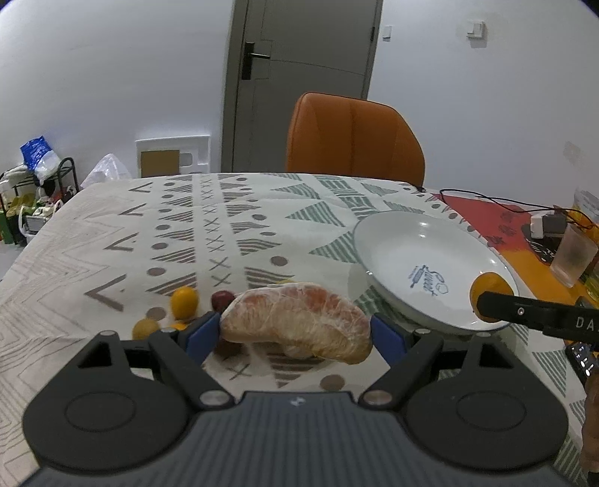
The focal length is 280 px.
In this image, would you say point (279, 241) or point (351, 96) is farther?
point (351, 96)

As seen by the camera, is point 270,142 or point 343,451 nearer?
point 343,451

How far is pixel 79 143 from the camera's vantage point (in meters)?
1.235

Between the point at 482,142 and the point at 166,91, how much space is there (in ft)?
5.221

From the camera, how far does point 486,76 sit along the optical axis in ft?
2.391

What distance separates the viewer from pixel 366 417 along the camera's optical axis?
5.1 centimetres

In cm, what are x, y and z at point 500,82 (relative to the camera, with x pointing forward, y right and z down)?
(67.8, 74.9, -61.7)

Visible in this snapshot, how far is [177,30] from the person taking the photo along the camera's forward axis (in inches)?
42.19

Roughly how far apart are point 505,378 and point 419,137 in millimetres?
1405

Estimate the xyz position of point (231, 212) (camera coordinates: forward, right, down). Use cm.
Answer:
(36.0, -8.6, -5.0)

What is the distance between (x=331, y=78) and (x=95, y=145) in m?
1.511

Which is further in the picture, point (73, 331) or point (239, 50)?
point (239, 50)

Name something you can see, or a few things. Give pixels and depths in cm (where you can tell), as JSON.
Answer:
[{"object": "small yellow fruit", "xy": [145, 328]}, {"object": "peeled pomelo segment", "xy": [296, 322], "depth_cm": 14.5}, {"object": "white plate", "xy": [404, 240], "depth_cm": 33.6}, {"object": "dark red fruit", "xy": [222, 300]}, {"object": "plastic cup", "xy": [573, 257]}, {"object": "orange chair", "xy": [352, 139], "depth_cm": 78.4}]

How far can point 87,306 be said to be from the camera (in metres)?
0.194

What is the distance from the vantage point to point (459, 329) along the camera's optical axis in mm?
191

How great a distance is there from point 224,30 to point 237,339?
165.9 cm

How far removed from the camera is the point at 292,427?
0.049 meters

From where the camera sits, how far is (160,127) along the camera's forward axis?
137.9cm
